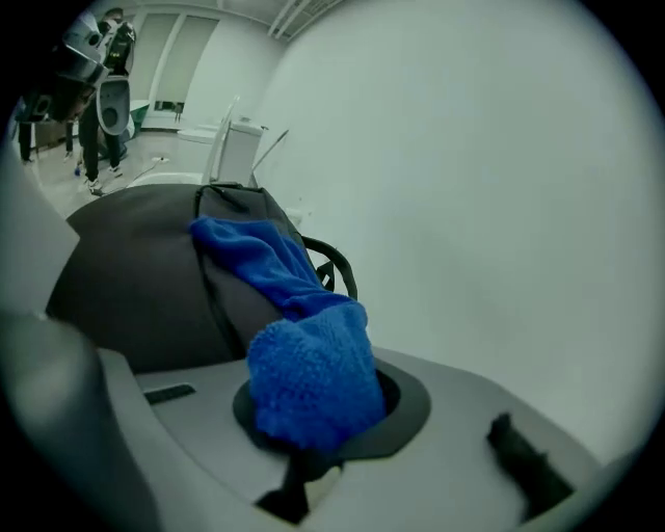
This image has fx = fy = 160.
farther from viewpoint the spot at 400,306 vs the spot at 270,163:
spot at 270,163
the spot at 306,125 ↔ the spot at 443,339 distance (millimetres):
1236
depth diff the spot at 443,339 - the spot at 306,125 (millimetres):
-435
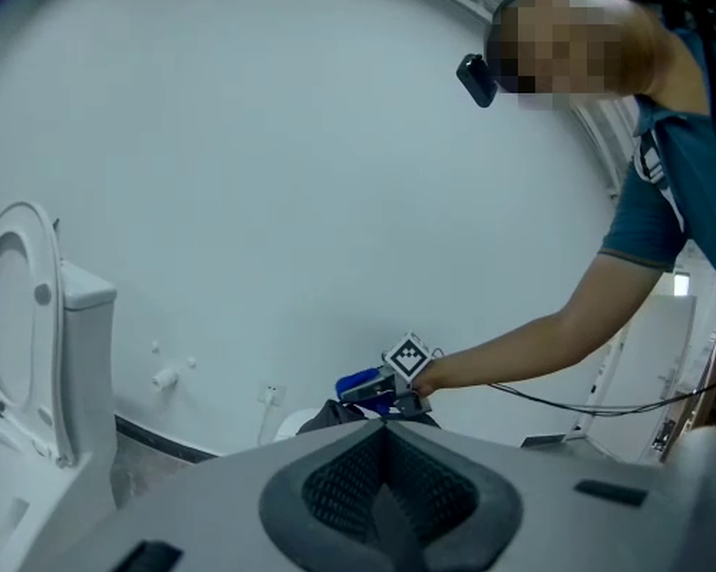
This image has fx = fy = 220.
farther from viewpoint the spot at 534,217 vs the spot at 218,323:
spot at 534,217
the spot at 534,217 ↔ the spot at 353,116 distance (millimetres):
893
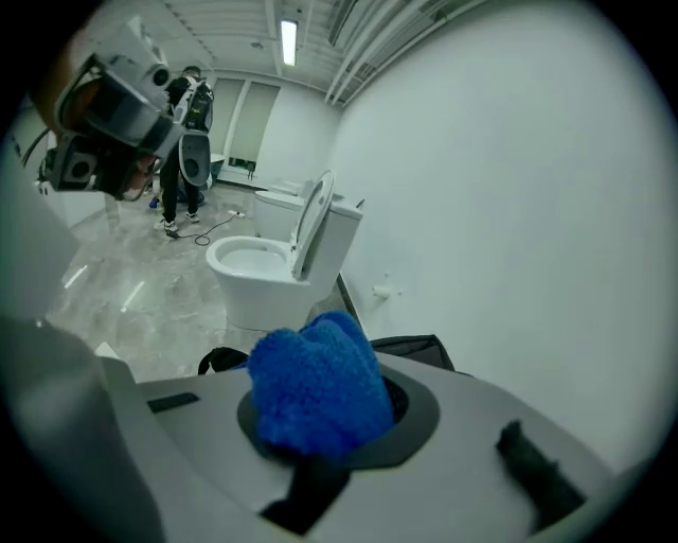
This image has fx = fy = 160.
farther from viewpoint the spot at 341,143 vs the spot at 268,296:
spot at 341,143
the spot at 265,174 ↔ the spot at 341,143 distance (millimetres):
1962
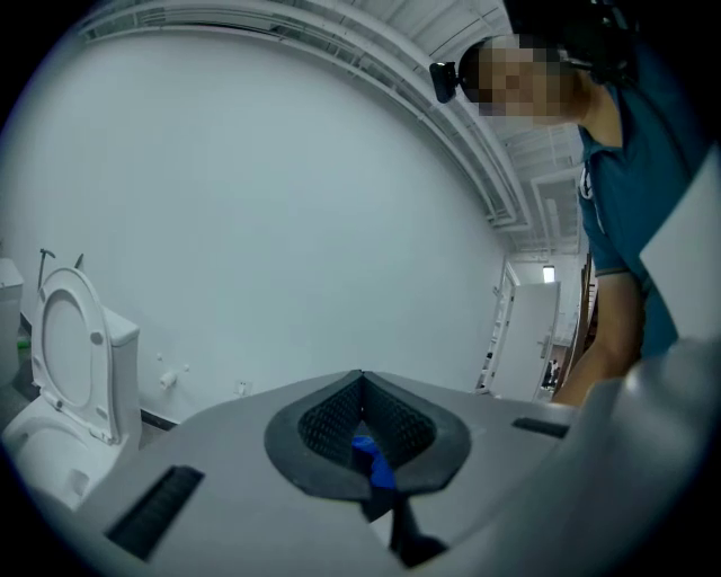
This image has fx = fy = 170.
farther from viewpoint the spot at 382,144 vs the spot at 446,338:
spot at 446,338
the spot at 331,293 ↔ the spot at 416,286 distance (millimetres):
577
